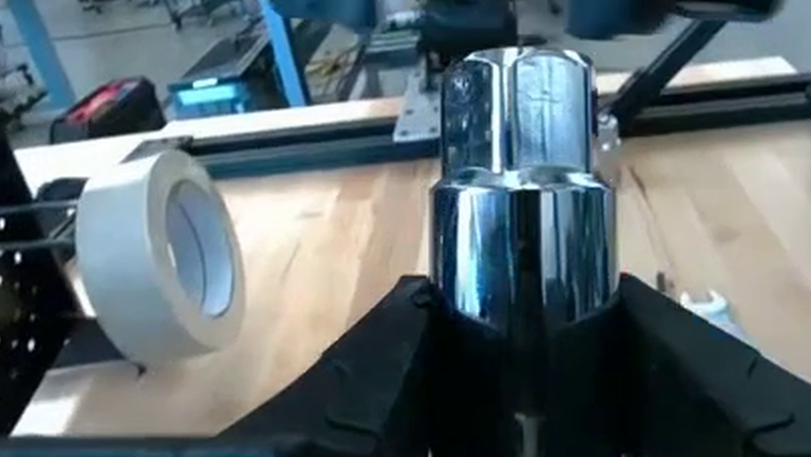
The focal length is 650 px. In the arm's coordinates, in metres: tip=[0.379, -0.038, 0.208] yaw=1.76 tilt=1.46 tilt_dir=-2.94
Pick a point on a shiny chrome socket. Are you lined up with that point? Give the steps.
Shiny chrome socket: pixel (520, 208)
Going straight down, the gripper lands at: (531, 306)
Gap right in the image ≈ 0.000 m
Gap up in the image ≈ -0.016 m (measured parallel to the ground, though from here the point appears above the landing spot)
Image right, in the arm's axes = (cos(yaw), sin(yaw)) = (cos(1.76), sin(1.76)) = (-0.188, 0.982)
Image up, in the arm's axes = (-sin(yaw), cos(yaw)) = (-0.982, -0.188)
Move = gap right · image right + gap up · image up = 0.000 · (-0.188, 0.982) + (-0.016) · (-0.982, -0.188) = (0.016, 0.003) m
Goal = tip + move = (0.379, -0.038) + (0.016, 0.003) = (0.395, -0.035) m
Distance to move = √(0.016² + 0.003²) = 0.016 m
Lined up (within 0.02 m)? 0.016 < 0.02, so yes
